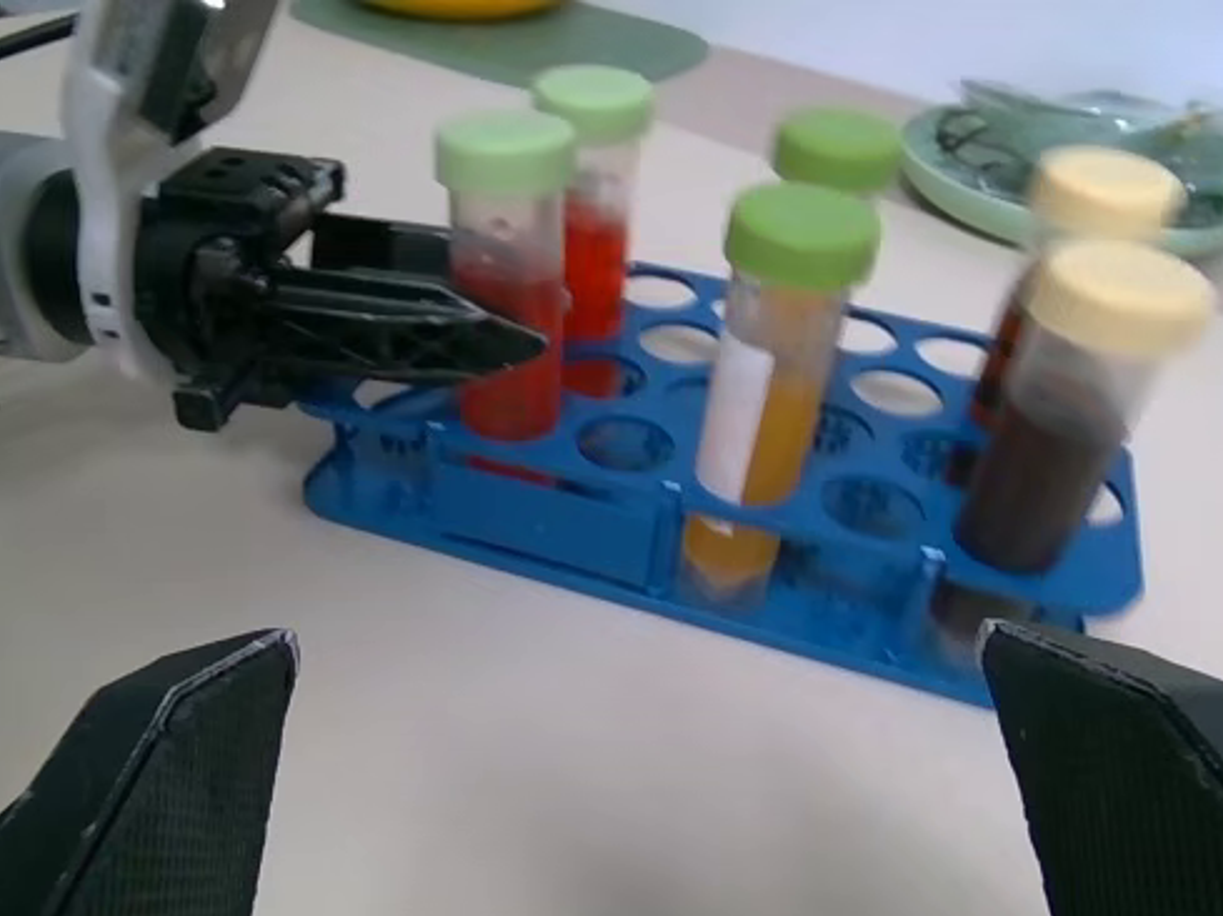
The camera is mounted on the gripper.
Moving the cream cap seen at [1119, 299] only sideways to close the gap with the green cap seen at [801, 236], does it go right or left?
left
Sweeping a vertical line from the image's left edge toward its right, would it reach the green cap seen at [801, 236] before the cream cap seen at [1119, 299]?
yes
